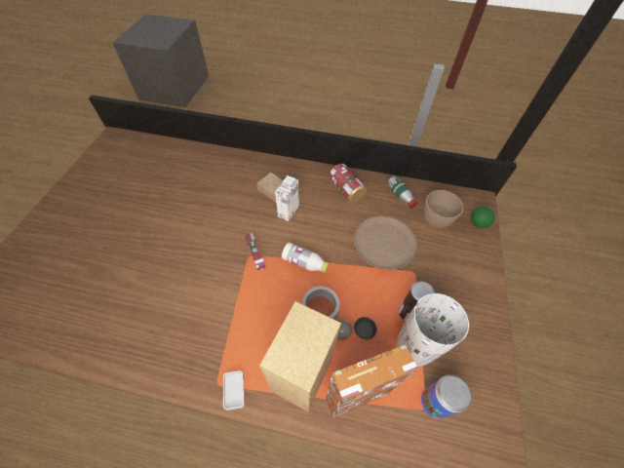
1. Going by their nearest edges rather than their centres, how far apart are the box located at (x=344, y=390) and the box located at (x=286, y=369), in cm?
2
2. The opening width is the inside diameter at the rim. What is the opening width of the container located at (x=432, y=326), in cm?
10
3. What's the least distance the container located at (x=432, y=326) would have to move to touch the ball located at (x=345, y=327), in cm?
11
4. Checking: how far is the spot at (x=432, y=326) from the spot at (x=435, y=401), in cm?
18
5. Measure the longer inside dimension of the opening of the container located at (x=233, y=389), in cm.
7
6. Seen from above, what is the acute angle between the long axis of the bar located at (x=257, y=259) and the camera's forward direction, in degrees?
25
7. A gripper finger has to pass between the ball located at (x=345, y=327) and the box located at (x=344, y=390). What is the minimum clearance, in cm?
10
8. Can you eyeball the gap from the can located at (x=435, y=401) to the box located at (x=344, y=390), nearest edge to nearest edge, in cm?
7
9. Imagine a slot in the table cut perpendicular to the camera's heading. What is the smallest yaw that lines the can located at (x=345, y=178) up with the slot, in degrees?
60
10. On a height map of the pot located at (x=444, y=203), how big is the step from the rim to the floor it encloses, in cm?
6
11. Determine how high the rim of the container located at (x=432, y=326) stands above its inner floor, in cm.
19
